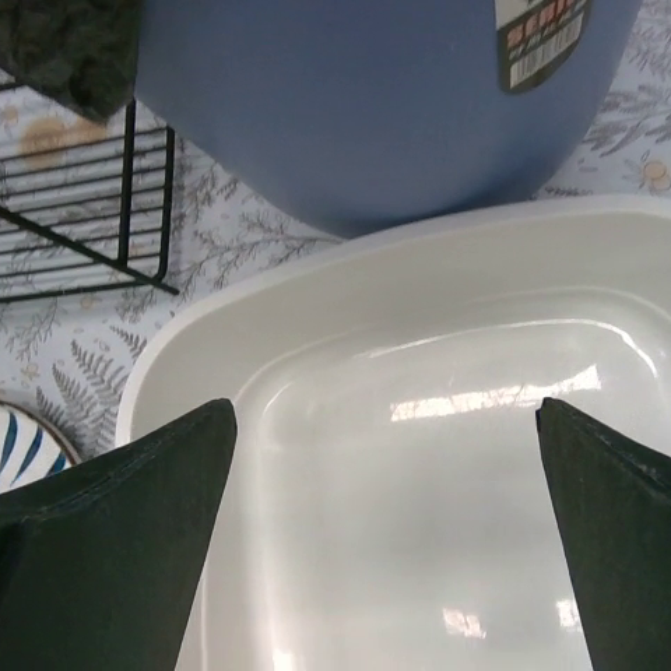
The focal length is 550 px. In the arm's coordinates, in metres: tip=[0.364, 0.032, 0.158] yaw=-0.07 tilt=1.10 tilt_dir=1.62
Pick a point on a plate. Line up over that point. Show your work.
Plate: pixel (385, 538)
Spot straight below the gripper: (450, 436)
Error right in the picture ≈ -0.033 m
Error up in the picture ≈ -0.052 m
Picture right, in the arm's axes = (cos(yaw), sin(yaw)) = (cos(-0.07), sin(-0.07)) = (0.998, -0.070)
Picture up, in the arm's axes = (-sin(yaw), cos(yaw)) = (0.070, 0.998)
Move = error right × picture right + error up × picture up = -0.033 × (0.998, -0.070) + (-0.052) × (0.070, 0.998) = (-0.037, -0.050) m
Target = tip + move = (0.364, 0.032) + (-0.037, -0.050) = (0.327, -0.018) m
Length of the move = √((-0.037)² + (-0.050)²) = 0.062 m
Already lined up (within 0.02 m)? 0.062 ≥ 0.02, so no
